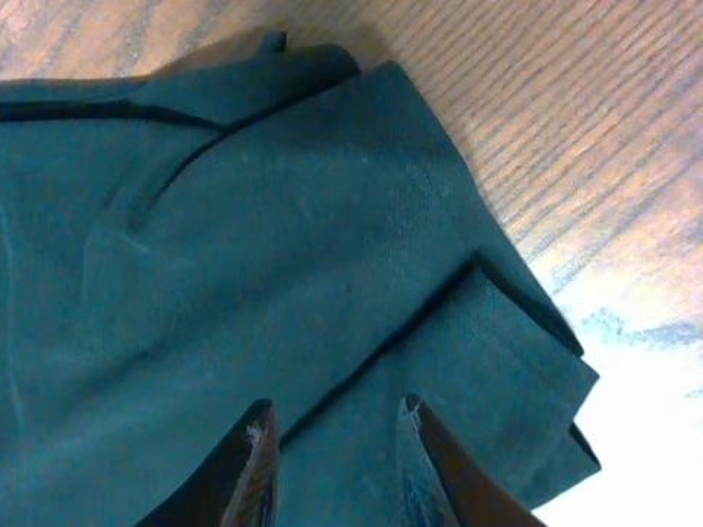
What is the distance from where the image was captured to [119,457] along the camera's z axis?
0.249 meters

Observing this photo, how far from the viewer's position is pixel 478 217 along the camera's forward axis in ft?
0.658

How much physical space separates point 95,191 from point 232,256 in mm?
73

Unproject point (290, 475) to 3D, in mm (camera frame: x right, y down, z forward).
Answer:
(-31, 107, 239)

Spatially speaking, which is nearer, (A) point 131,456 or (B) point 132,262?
(B) point 132,262

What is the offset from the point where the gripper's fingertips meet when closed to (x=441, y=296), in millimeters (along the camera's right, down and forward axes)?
(43, -20, 115)

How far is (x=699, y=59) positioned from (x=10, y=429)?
36.6cm

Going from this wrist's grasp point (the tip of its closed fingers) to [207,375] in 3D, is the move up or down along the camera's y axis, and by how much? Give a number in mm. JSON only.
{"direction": "down", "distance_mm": 21}

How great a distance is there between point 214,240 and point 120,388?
0.096 meters

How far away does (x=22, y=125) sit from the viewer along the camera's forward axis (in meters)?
0.216

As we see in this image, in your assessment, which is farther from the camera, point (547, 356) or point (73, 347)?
point (73, 347)

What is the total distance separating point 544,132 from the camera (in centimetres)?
19.0

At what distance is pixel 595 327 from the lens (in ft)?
0.669

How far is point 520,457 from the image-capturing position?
0.220 meters

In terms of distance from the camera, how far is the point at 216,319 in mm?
225

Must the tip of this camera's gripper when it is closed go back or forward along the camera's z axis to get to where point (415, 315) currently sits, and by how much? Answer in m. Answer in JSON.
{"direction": "forward", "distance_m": 0.119}

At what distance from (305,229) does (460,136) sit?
7.6 cm

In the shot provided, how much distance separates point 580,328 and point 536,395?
0.117ft

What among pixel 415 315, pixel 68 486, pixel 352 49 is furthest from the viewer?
pixel 68 486

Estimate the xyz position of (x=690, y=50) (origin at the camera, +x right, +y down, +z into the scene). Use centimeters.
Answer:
(12.5, -7.9, 17.8)

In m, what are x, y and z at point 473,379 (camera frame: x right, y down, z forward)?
(0.055, 0.052, 0.215)

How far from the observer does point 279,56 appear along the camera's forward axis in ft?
0.639

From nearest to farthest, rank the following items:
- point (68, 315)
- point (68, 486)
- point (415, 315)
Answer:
point (415, 315), point (68, 315), point (68, 486)

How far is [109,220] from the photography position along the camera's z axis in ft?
0.724

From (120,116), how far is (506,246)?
179 millimetres

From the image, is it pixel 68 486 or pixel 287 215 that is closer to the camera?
pixel 287 215

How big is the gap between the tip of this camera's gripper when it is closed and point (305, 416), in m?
0.144
